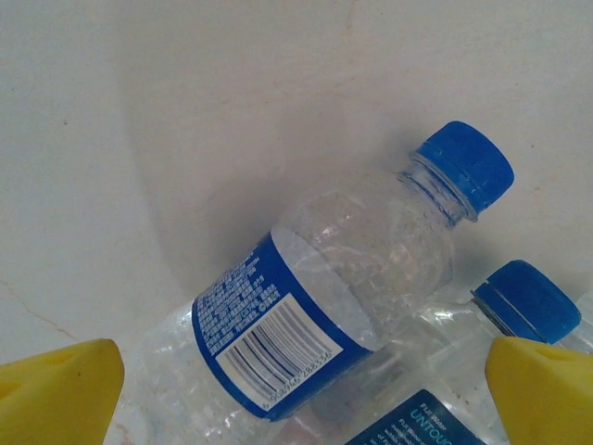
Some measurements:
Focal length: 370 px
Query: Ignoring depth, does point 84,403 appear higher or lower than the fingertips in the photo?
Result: Lower.
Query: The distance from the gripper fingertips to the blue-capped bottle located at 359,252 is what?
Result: About 3 centimeters.
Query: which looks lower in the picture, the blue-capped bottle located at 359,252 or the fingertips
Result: The fingertips.
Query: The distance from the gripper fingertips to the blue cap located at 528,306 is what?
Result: About 8 centimeters.
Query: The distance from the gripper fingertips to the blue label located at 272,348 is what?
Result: About 2 centimeters.
